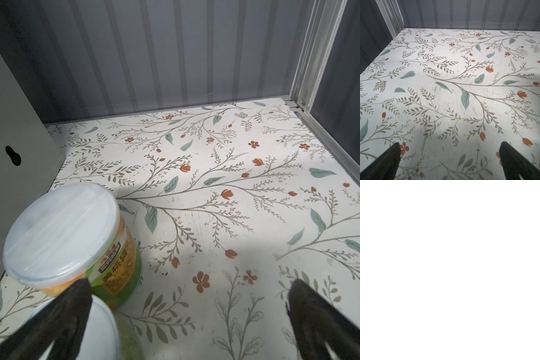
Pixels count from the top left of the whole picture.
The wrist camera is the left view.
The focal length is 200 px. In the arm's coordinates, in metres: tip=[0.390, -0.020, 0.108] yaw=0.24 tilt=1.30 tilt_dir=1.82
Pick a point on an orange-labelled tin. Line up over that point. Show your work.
Orange-labelled tin: pixel (61, 230)
Spot straight below the gripper: (195, 341)
Offset right in the image ~ -0.088 m
Offset up in the image ~ 0.045 m
Image right, in the arm's axes = (cos(yaw), sin(yaw)) = (cos(0.24), sin(0.24)) = (0.971, 0.238)
Image up, in the arm's axes = (-sin(yaw), cos(yaw)) = (-0.238, 0.971)
Move = offset right * image right + offset up * image up = -0.088 * (0.971, 0.238) + 0.045 * (-0.238, 0.971) = (-0.096, 0.023) m
Goal = tip + move = (0.390, -0.020) + (-0.096, 0.023) = (0.294, 0.003) m
Distance to move = sqrt((-0.096)**2 + 0.023**2) = 0.099 m
Lined up to begin with (within 0.02 m)? 0.099 >= 0.02, so no
